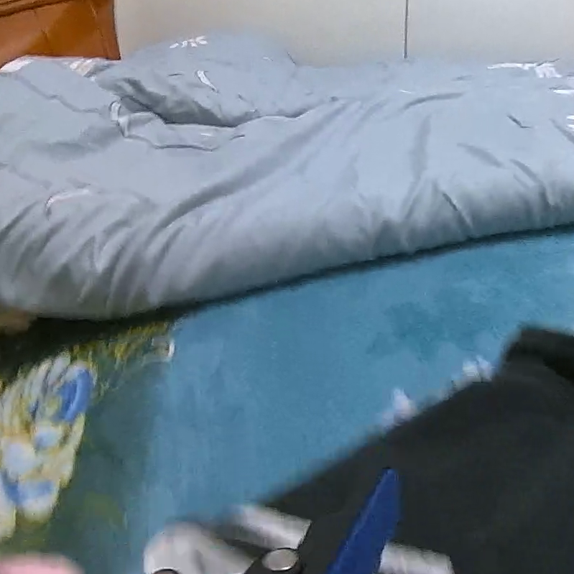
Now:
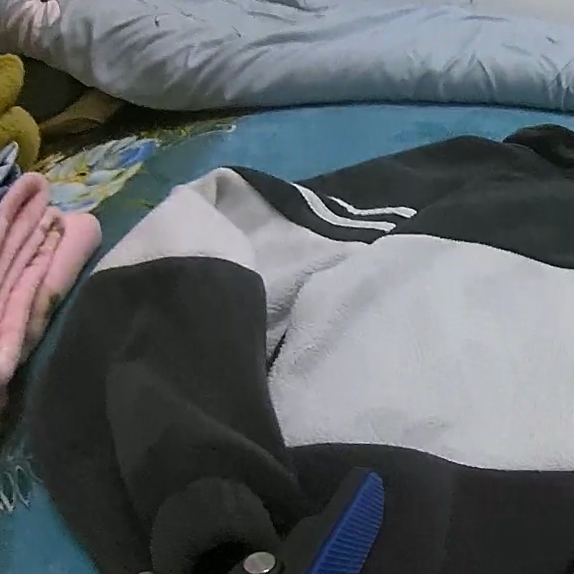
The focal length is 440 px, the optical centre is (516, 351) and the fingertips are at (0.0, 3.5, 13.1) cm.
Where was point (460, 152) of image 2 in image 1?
[471, 412]
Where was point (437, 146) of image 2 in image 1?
[442, 408]
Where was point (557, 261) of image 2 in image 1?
out of view
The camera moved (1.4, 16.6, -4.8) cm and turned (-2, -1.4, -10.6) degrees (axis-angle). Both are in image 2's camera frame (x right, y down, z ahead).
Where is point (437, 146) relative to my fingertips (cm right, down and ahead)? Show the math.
Same point in image 1: (442, 408)
Lens distortion: too large to triangulate
Depth: about 29.6 cm
Right of the camera: about -5.8 cm
Down from the camera: about -15.1 cm
From the fingertips = (right, down, depth) - fingertips = (-5.8, -15.1, 29.6) - (0.0, 3.5, 13.1) = (-5.8, -18.6, 16.5) cm
If I closed now, would that point be between the fingertips? no
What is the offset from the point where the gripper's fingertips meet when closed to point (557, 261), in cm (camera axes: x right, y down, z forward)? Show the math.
Same point in image 1: out of view, so can't triangulate
Depth: about 24.0 cm
Right of the camera = (x - centre x) * depth / focal length = (557 - 516) * 24.0 / 440 = 2.2 cm
Down from the camera = (y - centre y) * depth / focal length = (261 - 351) * 24.0 / 440 = -4.9 cm
From the fingertips = (right, down, depth) - fingertips = (2.2, -4.9, 24.0) - (0.0, 3.5, 13.1) = (2.2, -8.4, 10.9) cm
If I closed now, would that point be between the fingertips? no
